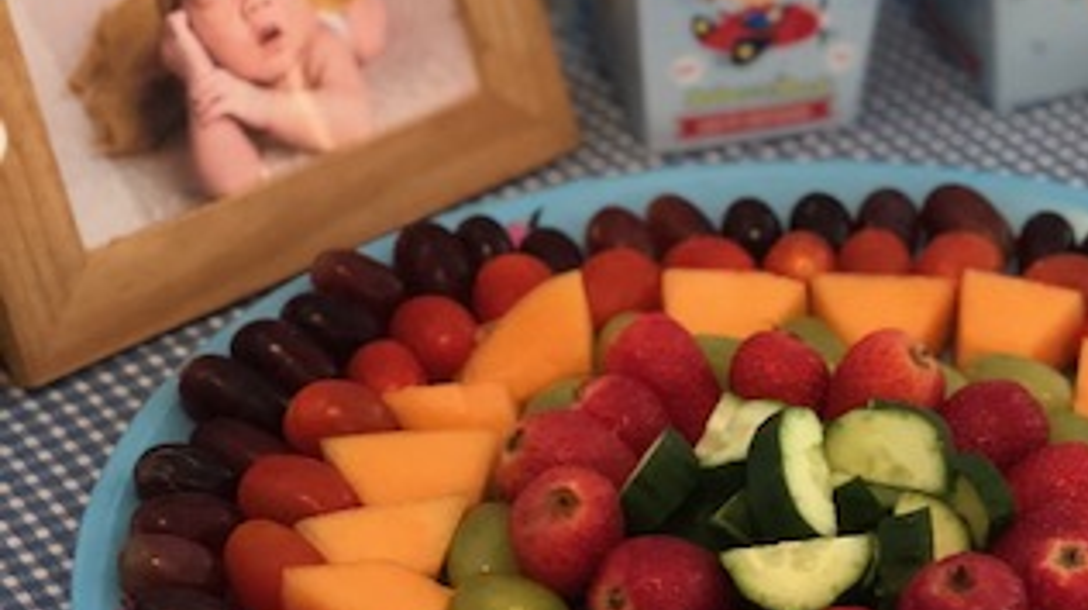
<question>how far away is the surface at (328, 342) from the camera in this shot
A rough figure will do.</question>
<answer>1.2 meters</answer>
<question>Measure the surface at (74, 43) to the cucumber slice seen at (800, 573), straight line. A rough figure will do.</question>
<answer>0.3 meters</answer>
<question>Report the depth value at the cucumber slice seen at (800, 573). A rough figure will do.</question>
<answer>1.1 meters</answer>
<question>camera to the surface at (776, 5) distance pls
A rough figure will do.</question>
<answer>1.3 meters</answer>
